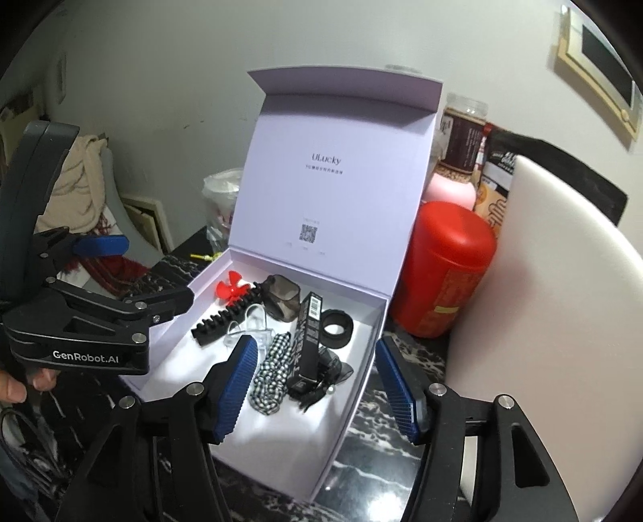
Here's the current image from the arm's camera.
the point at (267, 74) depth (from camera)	223 millimeters.
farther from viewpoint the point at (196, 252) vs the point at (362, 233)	The point at (196, 252).
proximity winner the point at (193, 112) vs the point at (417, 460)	The point at (417, 460).
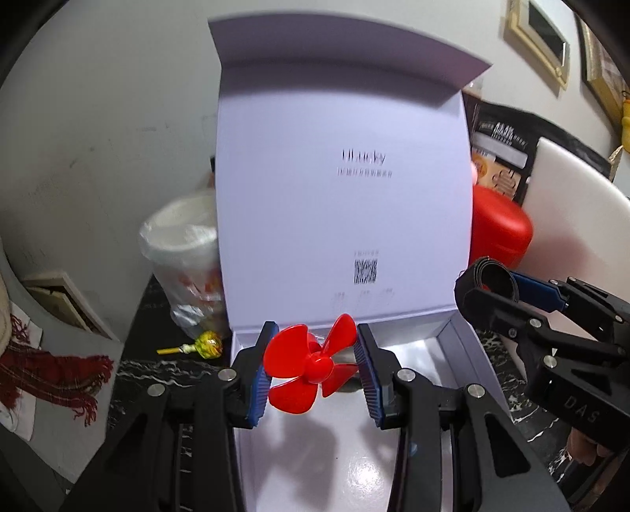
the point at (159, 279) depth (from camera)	188 millimeters.
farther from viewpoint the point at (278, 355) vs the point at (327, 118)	The point at (327, 118).
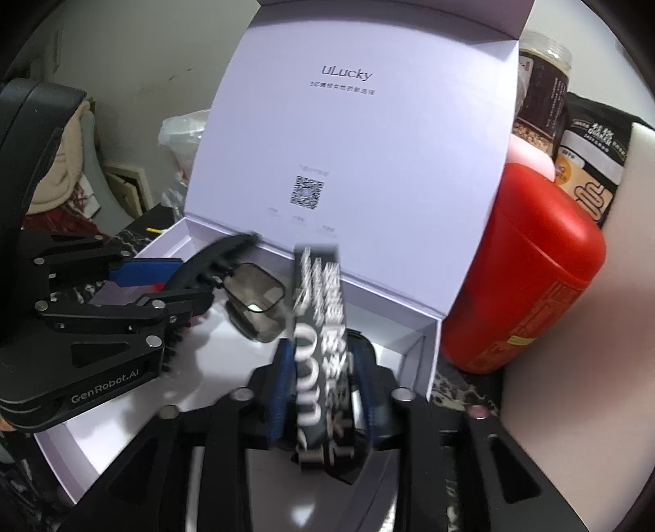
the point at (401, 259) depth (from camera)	148 millimeters.
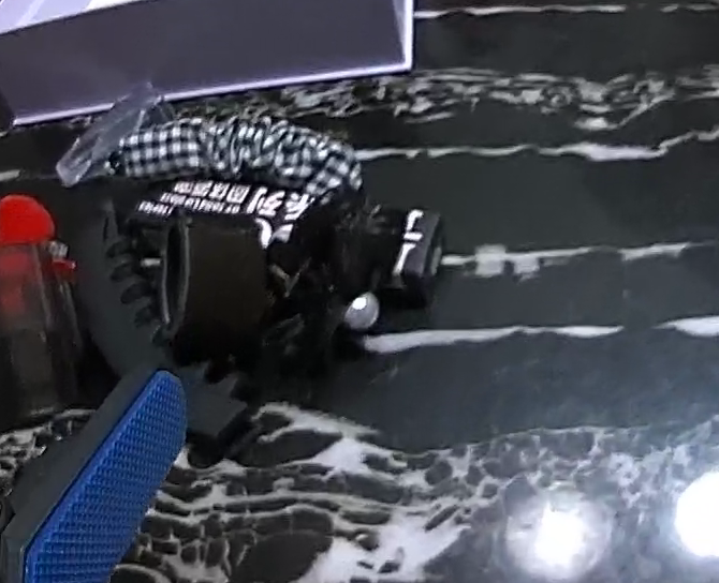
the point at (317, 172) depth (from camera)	234 millimeters.
